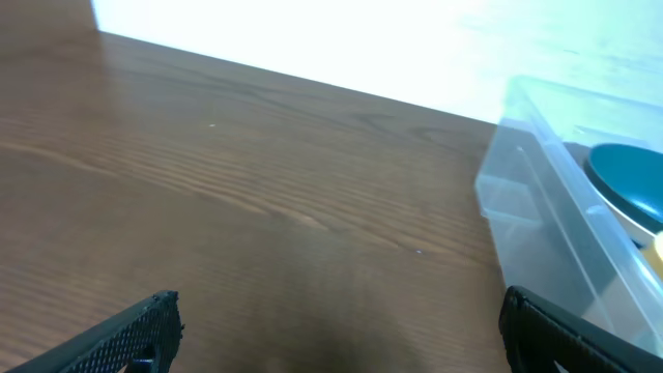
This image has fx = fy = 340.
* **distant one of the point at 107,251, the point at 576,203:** The point at 107,251
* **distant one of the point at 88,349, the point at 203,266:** The point at 203,266
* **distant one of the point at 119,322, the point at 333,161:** The point at 333,161
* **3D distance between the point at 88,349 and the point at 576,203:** 0.243 meters
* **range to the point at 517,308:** 0.086 meters
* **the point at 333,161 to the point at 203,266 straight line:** 0.207 meters
